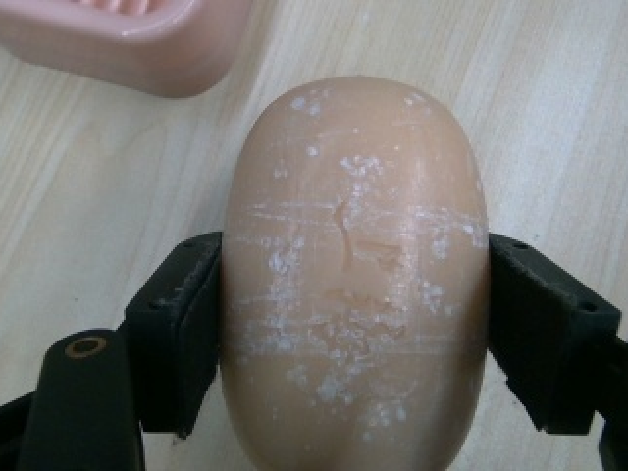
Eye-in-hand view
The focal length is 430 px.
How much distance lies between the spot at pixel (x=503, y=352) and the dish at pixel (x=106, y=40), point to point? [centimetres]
12.1 cm

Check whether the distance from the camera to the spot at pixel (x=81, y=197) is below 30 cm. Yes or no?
Yes

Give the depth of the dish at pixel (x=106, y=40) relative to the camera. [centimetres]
11.1 cm

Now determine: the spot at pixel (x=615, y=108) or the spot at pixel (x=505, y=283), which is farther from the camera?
The spot at pixel (x=615, y=108)

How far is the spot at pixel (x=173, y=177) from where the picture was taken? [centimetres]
13.9 cm

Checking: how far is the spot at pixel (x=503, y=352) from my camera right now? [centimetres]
8.4 cm

